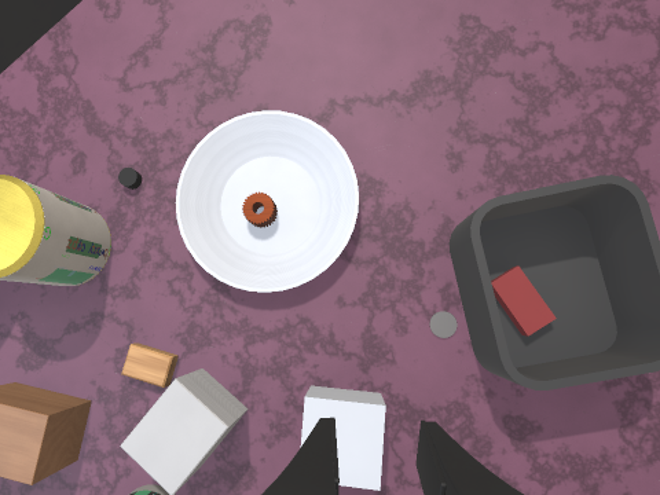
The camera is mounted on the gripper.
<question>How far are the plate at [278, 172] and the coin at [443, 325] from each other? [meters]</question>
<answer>Approx. 0.188 m</answer>
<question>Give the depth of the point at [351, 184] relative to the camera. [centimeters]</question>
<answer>Approx. 42.2 cm</answer>
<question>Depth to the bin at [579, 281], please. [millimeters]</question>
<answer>Approx. 425 mm</answer>
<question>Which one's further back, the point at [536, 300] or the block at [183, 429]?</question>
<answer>The point at [536, 300]</answer>
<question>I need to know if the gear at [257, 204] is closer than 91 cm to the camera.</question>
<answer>Yes</answer>
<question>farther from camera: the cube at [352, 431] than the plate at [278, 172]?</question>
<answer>No</answer>
